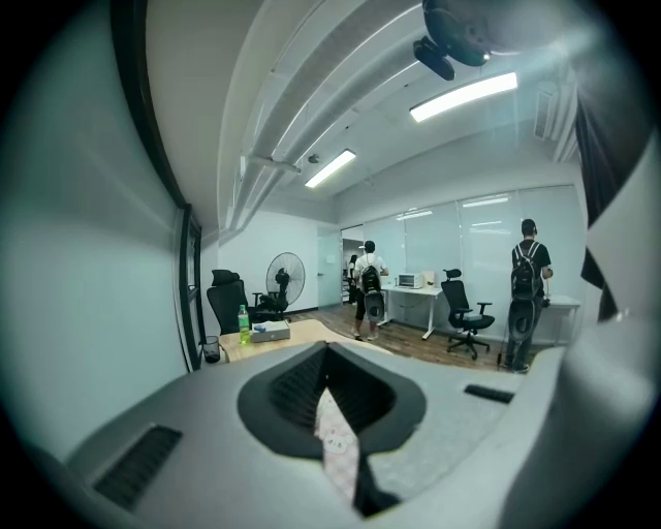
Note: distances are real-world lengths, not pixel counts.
Question: Measure how far point 358,218 and point 231,141 are from each other.
Answer: ~3.38m

Question: is point 231,141 nearer to camera compared to point 358,218
Answer: yes

Question: Point 474,275 closer than point 331,291?
Answer: yes

Question: does point 244,174 sit further than 2m away from the lens
Answer: no

